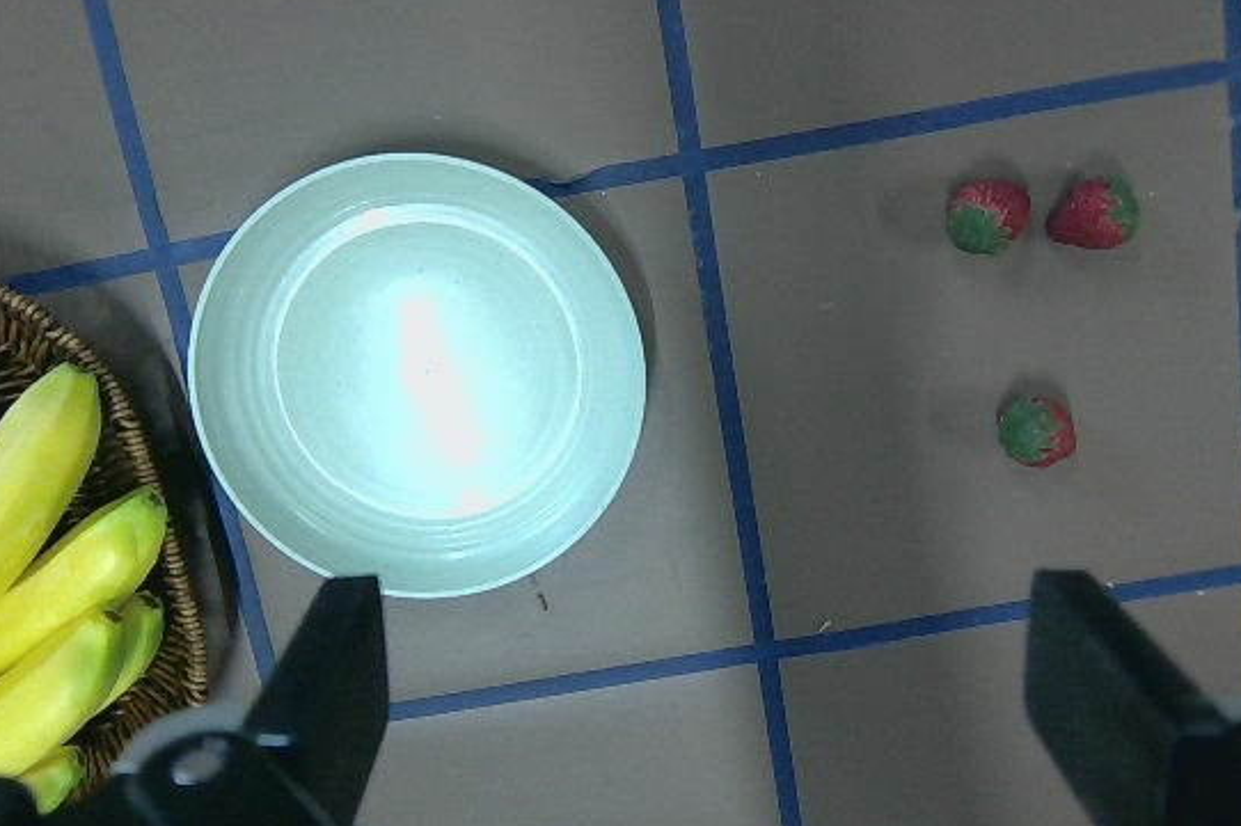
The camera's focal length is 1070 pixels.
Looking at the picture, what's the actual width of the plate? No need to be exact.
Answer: approx. 8 inches
